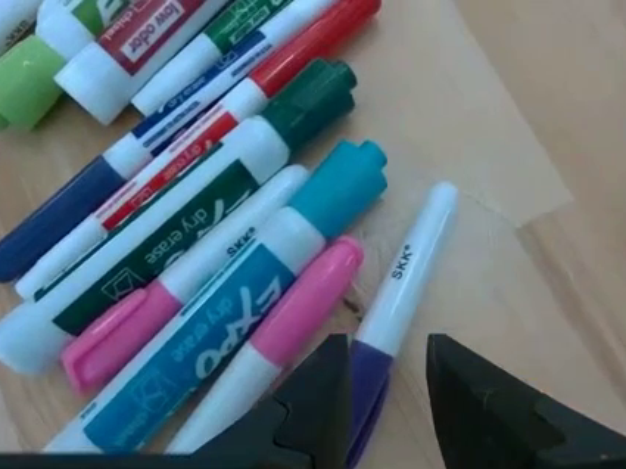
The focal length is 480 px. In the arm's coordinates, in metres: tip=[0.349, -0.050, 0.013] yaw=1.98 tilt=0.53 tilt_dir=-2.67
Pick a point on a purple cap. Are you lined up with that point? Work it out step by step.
Purple cap: pixel (370, 387)
Spot straight below the gripper: (385, 348)
Gap right in the image ≈ -0.004 m
Gap up in the image ≈ -0.010 m
Image right, in the arm's axes = (cos(yaw), sin(yaw)) = (cos(1.98), sin(1.98)) = (-0.398, 0.917)
Image up, in the arm's axes = (-sin(yaw), cos(yaw)) = (-0.917, -0.398)
Move = gap right × image right + gap up × image up = -0.004 × (-0.398, 0.917) + (-0.010) × (-0.917, -0.398) = (0.011, 0.000) m
Goal = tip + move = (0.349, -0.050) + (0.011, 0.000) = (0.360, -0.050) m
Length of the move = √(0.011² + 0.000²) = 0.011 m
Lined up (within 0.02 m)? 0.011 < 0.02, so yes
